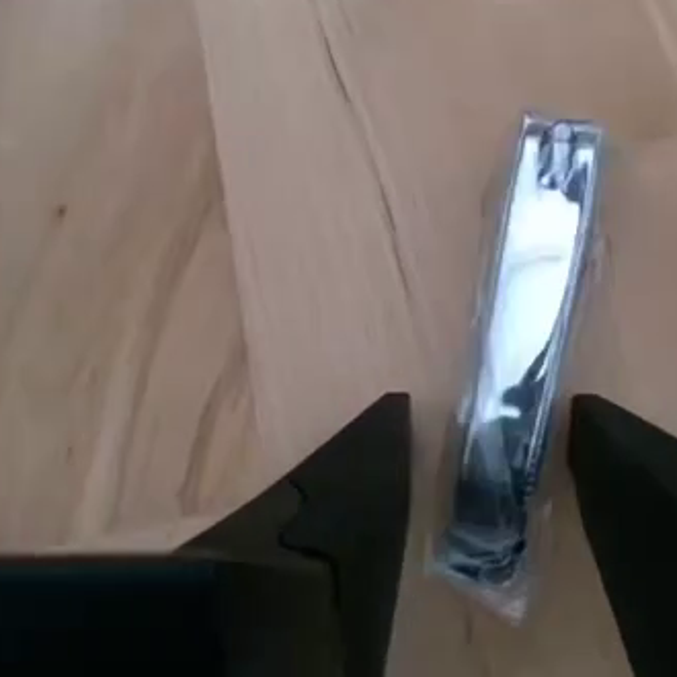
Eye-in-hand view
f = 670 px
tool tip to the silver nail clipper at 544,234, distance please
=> roughly 3 centimeters
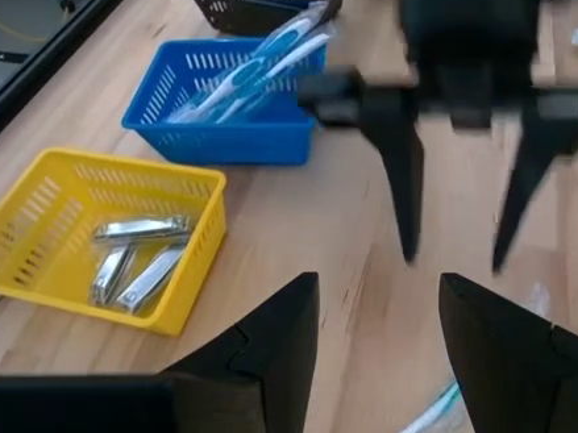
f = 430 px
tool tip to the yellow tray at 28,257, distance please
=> roughly 31 centimeters
